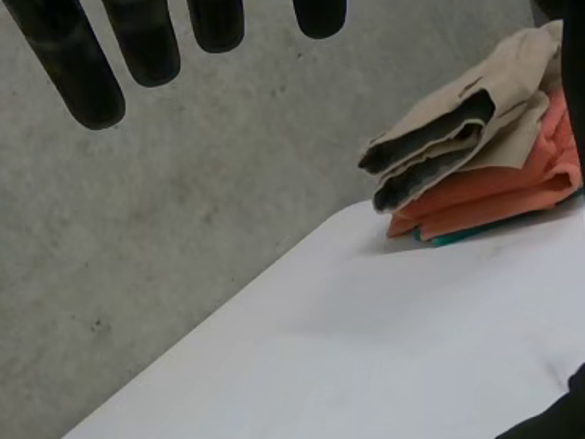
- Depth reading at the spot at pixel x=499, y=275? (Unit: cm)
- 51 centimeters
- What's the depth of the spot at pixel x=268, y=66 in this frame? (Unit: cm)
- 94 centimeters
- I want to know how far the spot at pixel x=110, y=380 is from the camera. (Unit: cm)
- 71 centimeters
